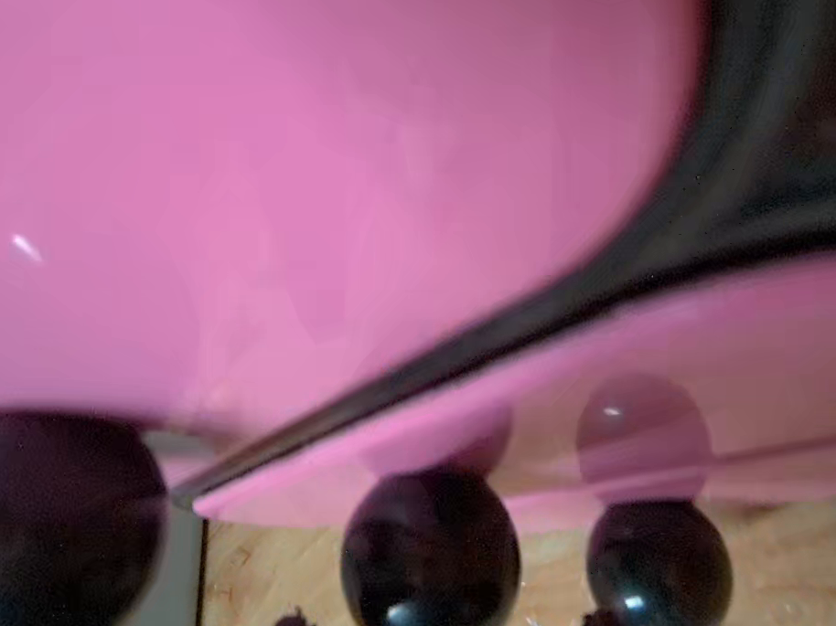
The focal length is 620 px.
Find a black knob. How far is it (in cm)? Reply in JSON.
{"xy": [429, 546], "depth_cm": 9.2}
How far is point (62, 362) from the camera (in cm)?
6.3
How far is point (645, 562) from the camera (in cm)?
12.0
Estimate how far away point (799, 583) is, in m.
0.143
